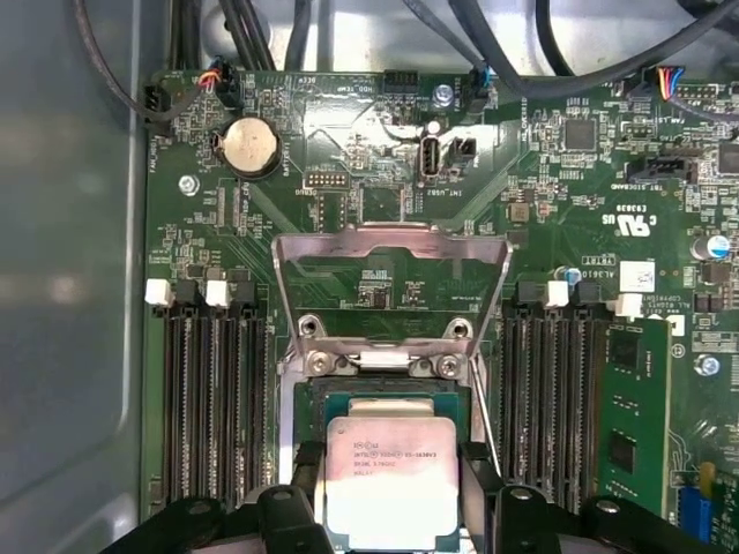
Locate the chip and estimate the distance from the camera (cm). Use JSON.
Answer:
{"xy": [393, 461], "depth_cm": 15.1}

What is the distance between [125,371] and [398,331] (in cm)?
10.0

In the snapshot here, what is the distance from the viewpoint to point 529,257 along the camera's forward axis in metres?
0.170

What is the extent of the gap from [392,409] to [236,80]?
0.130m

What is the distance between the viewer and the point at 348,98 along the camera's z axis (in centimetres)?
17.1

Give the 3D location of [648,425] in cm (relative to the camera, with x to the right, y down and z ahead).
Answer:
(8.8, 4.5, 14.1)

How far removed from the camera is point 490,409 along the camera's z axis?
0.553ft

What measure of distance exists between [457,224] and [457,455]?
81 millimetres

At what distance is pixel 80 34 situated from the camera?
13.4 centimetres

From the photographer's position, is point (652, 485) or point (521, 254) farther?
point (521, 254)

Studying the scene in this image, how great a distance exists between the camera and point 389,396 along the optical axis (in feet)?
0.526

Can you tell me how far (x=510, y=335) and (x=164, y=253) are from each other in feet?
0.434

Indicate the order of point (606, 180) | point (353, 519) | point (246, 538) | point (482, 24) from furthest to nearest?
1. point (606, 180)
2. point (353, 519)
3. point (482, 24)
4. point (246, 538)

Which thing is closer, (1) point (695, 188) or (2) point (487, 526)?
(2) point (487, 526)

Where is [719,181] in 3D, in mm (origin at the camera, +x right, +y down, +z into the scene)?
(133, -38, 170)

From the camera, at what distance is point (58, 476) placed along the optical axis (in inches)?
5.11

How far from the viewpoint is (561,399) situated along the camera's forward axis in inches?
6.56

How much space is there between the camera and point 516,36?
0.602 ft

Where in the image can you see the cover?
(393, 236)
